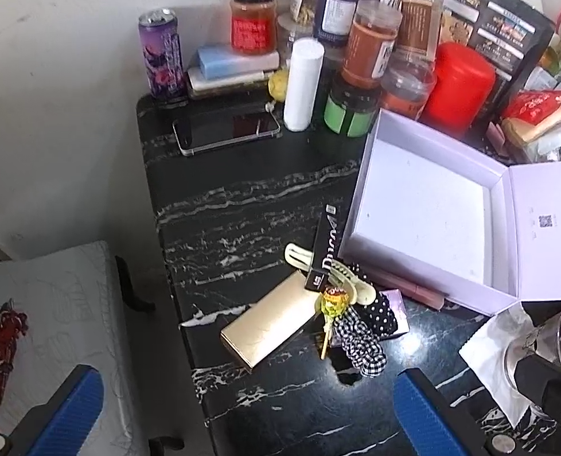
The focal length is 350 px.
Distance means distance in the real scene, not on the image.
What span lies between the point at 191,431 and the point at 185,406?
7.9 centimetres

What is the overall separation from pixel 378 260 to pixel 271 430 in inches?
8.37

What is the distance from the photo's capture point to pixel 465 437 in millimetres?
69

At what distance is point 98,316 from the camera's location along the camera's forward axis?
1.981 ft

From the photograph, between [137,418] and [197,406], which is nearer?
[137,418]

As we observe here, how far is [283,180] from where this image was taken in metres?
0.453

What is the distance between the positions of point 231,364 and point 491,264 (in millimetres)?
367

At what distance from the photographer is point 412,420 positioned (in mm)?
92

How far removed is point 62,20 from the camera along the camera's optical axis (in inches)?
14.39

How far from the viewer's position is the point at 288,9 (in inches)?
19.51

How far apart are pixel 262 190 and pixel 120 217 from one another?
482 mm

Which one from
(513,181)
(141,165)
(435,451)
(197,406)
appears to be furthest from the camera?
(197,406)

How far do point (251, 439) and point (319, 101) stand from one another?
47.4 cm

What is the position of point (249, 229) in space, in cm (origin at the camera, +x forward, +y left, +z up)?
(41.0, 3.6, -0.2)

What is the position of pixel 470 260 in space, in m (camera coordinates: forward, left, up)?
(0.421, -0.254, -0.037)

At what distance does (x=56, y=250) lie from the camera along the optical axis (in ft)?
2.534

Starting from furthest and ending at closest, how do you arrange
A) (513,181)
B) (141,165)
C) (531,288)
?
(141,165)
(513,181)
(531,288)

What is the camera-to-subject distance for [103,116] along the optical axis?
0.539 m

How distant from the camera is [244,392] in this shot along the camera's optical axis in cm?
31.5

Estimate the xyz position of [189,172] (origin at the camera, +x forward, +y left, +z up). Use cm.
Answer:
(44.5, 11.7, 7.3)

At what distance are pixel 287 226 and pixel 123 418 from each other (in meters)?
0.450

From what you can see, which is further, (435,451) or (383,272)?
(383,272)

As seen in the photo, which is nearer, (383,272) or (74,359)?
(383,272)
